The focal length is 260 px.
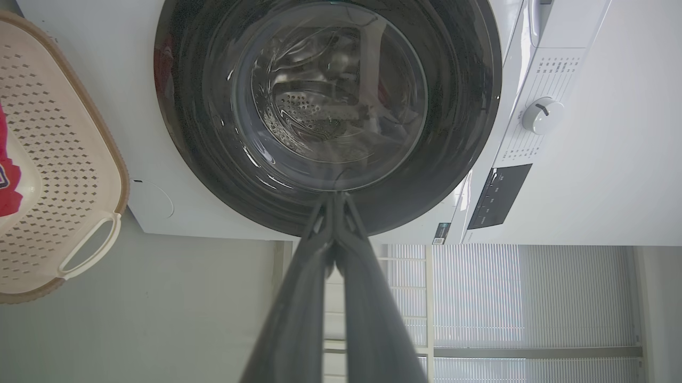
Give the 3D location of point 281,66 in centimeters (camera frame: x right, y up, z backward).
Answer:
(-9.2, 19.2, -41.8)

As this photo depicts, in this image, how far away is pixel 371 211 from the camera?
49.3 centimetres

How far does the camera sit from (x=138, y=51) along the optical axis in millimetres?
375

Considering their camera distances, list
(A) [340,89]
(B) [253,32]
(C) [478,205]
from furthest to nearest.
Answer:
(C) [478,205]
(A) [340,89]
(B) [253,32]

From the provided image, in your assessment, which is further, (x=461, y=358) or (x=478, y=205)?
(x=461, y=358)

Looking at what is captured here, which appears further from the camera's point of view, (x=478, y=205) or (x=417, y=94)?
(x=478, y=205)

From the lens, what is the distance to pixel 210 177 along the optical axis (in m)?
0.453

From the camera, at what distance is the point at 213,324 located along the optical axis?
39.45 inches

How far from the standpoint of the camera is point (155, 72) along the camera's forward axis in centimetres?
35.6

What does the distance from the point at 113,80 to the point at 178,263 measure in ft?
1.921

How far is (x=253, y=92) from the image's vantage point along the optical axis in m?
0.441

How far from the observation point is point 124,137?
18.18 inches

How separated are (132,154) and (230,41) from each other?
0.311 m

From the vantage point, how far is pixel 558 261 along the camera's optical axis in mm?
1457

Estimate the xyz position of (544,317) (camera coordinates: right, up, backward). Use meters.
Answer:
(1.188, -0.765, -1.442)

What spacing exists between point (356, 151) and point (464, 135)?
7.27 inches

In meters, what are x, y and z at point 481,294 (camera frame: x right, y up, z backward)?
(0.857, -0.658, -1.528)

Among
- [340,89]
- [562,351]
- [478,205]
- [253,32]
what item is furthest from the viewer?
[562,351]

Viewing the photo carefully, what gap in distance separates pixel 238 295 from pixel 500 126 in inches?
49.09

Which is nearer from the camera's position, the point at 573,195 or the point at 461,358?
the point at 573,195

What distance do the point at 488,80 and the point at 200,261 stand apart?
98.2cm

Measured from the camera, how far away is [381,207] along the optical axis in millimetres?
487

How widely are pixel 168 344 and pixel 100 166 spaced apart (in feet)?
2.026
